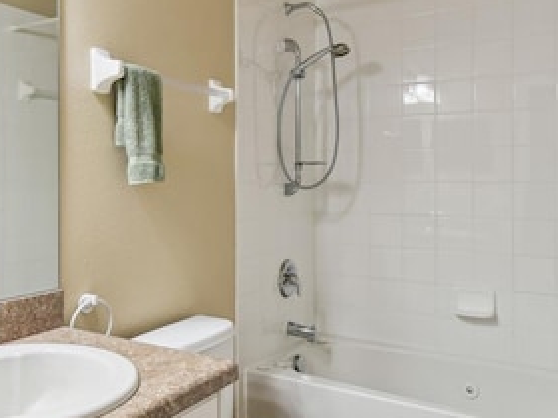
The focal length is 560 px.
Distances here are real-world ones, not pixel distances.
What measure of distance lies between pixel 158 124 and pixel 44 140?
0.34 m

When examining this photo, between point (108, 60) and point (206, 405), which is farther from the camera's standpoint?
point (108, 60)

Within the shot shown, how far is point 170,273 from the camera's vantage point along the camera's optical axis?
187 centimetres

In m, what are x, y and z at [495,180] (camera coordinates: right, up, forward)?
(0.91, 0.13, 2.54)

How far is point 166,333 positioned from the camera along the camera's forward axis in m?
1.71

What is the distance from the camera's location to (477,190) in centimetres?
257

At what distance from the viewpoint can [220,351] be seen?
5.94 ft

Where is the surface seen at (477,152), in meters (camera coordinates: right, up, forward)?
(0.85, 0.25, 2.56)

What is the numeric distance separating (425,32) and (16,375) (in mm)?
2256

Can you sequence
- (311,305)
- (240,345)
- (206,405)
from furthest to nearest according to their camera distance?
1. (311,305)
2. (240,345)
3. (206,405)

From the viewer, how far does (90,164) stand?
1522 millimetres

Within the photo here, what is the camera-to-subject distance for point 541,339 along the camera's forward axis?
8.19 feet

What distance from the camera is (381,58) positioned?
107 inches

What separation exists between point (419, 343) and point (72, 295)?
1758mm

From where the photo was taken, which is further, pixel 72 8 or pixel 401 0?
pixel 401 0

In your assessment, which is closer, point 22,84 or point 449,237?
point 22,84

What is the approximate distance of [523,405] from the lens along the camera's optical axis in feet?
8.07

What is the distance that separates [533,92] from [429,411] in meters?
1.38

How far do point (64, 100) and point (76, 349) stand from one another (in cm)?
67

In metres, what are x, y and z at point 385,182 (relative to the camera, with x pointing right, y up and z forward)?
(0.49, 0.13, 2.74)

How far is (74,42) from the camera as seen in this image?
1.46m

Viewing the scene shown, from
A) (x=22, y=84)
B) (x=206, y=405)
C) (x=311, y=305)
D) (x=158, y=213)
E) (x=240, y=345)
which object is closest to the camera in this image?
(x=206, y=405)

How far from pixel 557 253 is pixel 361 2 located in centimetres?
143
